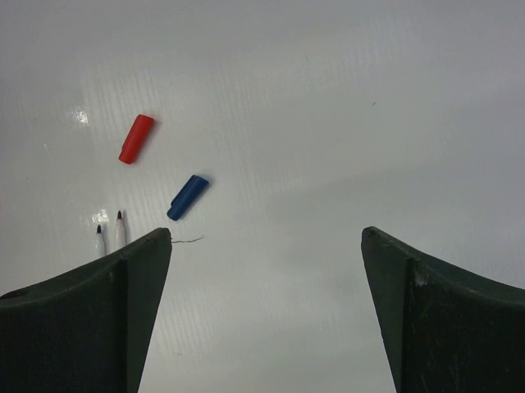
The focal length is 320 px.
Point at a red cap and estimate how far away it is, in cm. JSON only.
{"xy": [137, 137], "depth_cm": 25.1}
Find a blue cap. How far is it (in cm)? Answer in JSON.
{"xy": [187, 197], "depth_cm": 25.0}
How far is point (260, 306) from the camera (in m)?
0.260
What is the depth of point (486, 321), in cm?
6.4
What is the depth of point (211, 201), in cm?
25.7
